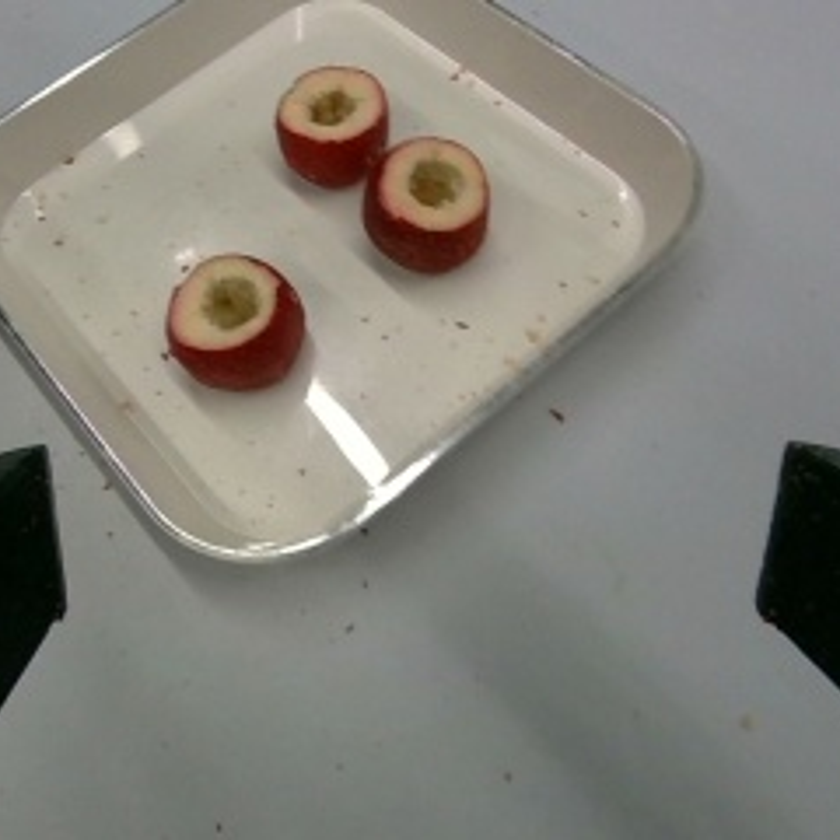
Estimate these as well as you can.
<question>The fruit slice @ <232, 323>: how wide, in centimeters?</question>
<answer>2.9 centimeters</answer>
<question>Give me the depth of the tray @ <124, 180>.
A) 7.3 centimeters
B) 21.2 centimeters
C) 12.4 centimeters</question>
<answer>B</answer>
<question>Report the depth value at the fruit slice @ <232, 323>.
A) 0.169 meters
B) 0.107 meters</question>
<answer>A</answer>
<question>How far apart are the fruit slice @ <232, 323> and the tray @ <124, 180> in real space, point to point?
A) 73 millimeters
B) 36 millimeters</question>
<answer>A</answer>
